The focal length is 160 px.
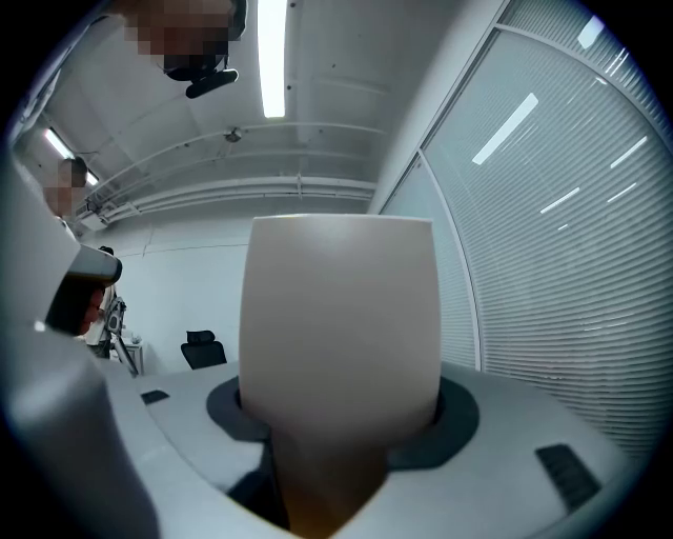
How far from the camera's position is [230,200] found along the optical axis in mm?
2256

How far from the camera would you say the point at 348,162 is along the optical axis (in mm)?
2447

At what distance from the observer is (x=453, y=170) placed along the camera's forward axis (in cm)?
79.9

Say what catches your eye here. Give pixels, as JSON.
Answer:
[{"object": "folder", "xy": [339, 317]}]

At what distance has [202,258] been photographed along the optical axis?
194.4 centimetres

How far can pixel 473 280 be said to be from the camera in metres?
0.734

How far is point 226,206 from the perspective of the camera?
2218mm

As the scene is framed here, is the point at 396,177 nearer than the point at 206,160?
Yes

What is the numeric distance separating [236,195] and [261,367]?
8.288 feet

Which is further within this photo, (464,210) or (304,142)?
(304,142)

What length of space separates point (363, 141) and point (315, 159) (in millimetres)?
842

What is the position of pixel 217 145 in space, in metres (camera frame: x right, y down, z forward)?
(-1.935, -1.995, 1.765)

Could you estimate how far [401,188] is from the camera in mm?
1469

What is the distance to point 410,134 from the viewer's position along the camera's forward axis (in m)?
1.147

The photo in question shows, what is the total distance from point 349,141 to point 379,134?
0.572m

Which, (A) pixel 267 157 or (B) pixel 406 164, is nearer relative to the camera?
(B) pixel 406 164

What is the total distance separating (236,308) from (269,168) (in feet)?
7.335

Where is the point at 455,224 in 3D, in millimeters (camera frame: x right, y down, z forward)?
(742, -289, 847)
